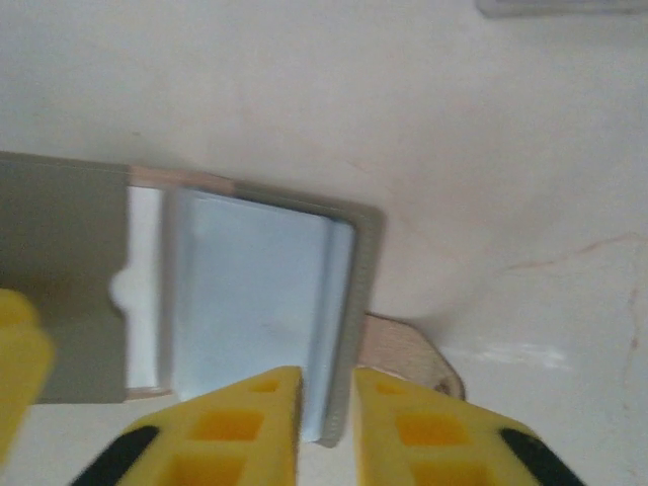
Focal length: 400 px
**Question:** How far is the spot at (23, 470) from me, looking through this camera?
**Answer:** 24.9 centimetres

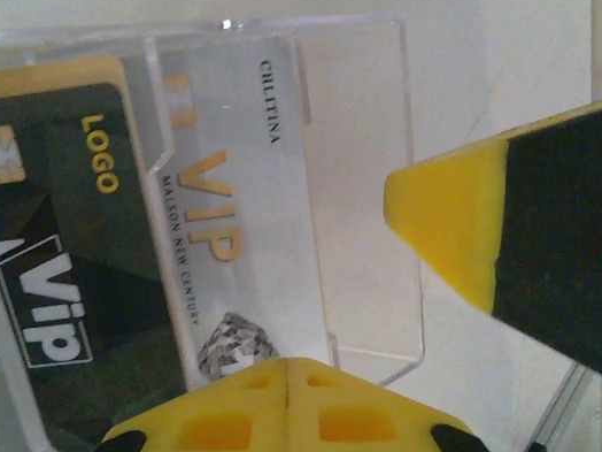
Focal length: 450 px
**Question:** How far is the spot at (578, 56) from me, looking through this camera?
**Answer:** 39.5 centimetres

